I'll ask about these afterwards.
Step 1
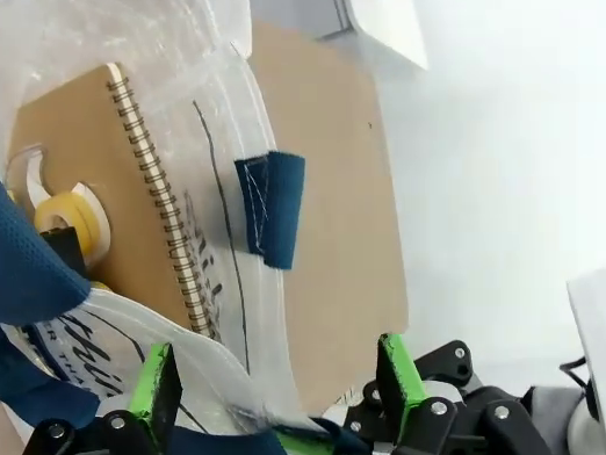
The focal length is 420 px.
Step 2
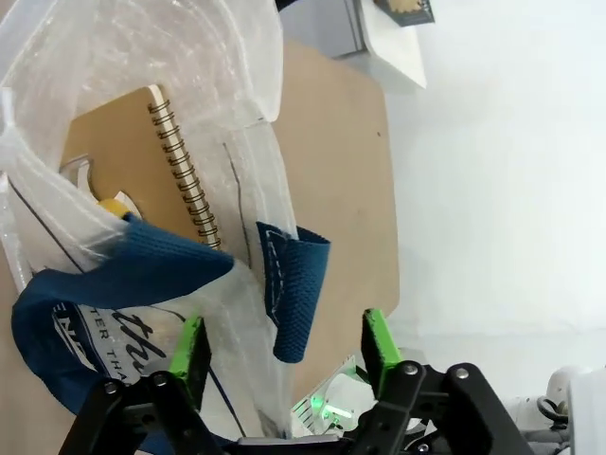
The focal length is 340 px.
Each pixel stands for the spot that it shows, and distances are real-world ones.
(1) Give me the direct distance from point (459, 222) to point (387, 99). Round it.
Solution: 23 in.
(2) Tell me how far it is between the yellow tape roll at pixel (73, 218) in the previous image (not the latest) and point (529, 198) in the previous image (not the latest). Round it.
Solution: 50 in.
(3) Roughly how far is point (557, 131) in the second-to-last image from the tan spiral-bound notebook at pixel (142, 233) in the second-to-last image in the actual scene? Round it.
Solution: 50 in.
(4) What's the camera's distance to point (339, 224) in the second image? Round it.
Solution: 25 in.
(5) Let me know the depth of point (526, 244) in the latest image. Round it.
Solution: 43 in.
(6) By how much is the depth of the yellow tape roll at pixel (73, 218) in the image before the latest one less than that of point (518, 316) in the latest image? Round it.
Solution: 37 in.
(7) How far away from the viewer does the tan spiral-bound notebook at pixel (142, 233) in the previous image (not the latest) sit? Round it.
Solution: 8 in.
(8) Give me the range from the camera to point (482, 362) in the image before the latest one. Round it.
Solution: 50 in.
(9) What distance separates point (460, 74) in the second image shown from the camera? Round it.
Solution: 44 in.
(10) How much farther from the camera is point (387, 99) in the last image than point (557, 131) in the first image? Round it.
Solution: 9 in.
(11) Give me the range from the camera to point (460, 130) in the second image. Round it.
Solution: 46 in.
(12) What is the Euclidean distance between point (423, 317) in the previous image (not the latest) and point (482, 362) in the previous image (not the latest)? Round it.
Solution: 10 in.
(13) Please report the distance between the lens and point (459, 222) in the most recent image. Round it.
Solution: 49 in.
